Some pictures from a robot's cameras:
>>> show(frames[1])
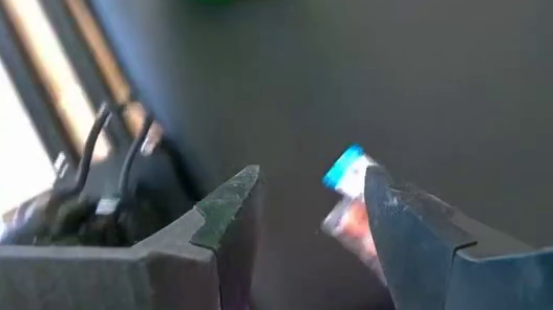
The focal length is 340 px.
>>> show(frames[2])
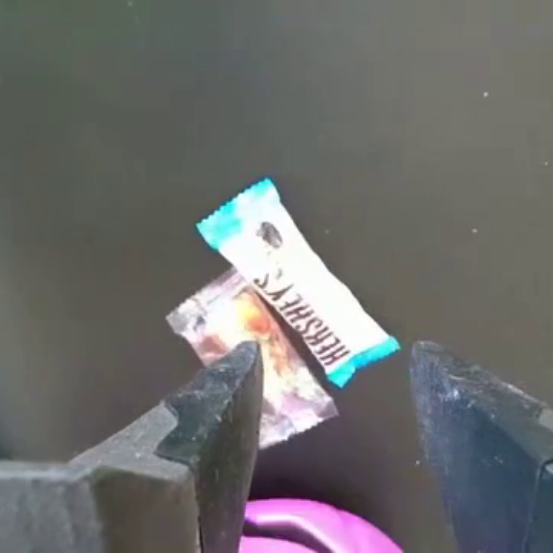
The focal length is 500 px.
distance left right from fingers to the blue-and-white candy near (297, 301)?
left: 1.0 cm

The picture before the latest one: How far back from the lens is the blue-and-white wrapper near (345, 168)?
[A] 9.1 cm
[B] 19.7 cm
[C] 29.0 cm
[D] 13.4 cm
[C] 29.0 cm

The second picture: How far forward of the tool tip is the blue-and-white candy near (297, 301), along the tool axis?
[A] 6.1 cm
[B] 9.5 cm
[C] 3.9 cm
[B] 9.5 cm

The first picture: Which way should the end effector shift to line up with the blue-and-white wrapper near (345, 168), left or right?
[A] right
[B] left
[A] right

